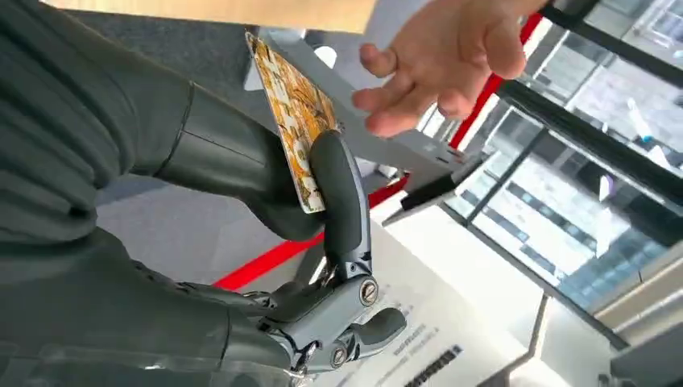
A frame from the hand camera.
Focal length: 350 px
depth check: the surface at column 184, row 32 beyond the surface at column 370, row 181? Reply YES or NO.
NO.
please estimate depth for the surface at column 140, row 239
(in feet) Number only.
6.1
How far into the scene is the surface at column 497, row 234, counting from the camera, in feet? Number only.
12.5
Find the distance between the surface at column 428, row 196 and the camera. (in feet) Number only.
3.7
